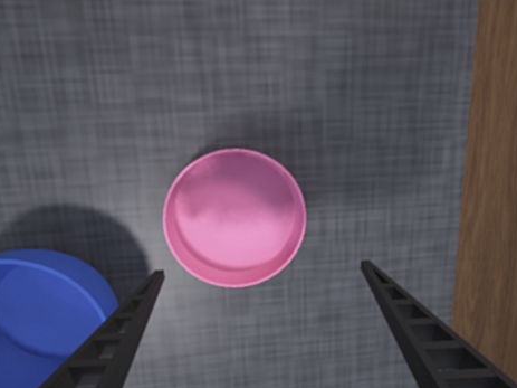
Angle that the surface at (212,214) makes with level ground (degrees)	0 deg
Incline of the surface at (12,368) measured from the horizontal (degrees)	60 deg
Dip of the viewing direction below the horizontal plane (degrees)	78 deg
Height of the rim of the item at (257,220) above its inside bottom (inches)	0.5 inches
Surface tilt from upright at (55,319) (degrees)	90 deg
